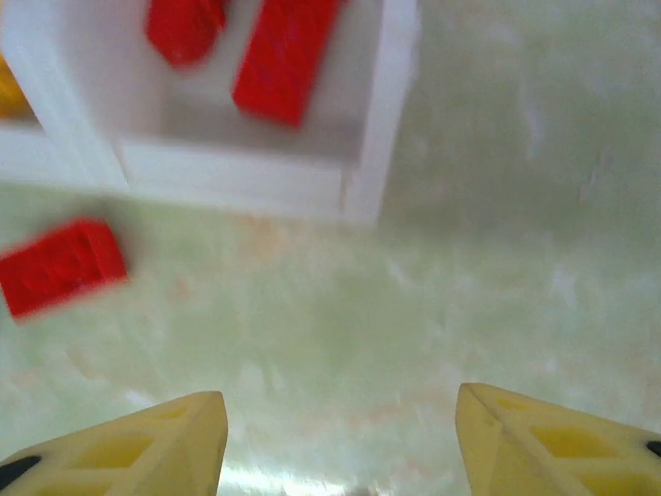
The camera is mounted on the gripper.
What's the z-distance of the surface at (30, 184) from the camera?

Roughly 206mm from the viewpoint.

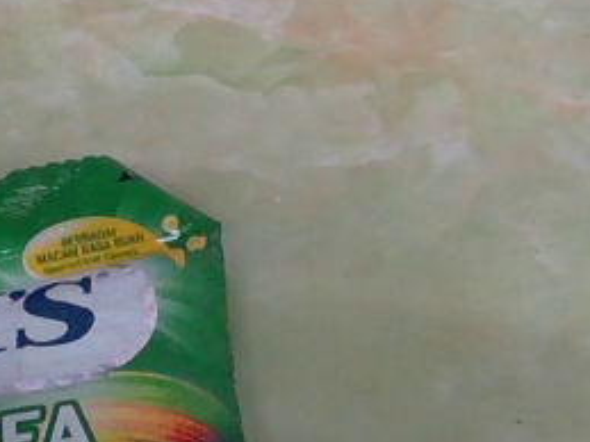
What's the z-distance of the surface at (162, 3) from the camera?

Roughly 269mm from the viewpoint.

